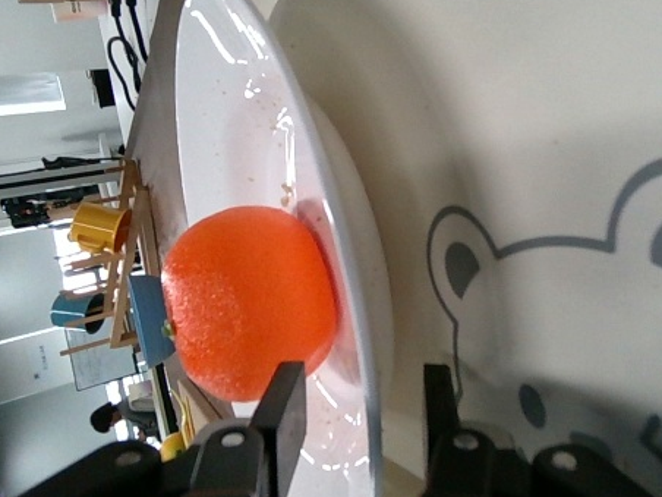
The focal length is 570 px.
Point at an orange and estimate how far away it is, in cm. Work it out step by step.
Pixel: (249, 302)
Opposite edges: (171, 322), (330, 282)
Size in the image = √((330 − 171)² + (322 − 282)²) = 164 px
Physical size ≈ 6.2 cm
Depth = focal length × physical size / size in the image = 570 × 6.2 / 164 = 21.5 cm
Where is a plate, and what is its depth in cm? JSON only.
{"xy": [254, 148], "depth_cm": 25.8}
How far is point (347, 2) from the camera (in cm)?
18.6
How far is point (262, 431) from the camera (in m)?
0.124
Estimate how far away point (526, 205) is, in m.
0.128
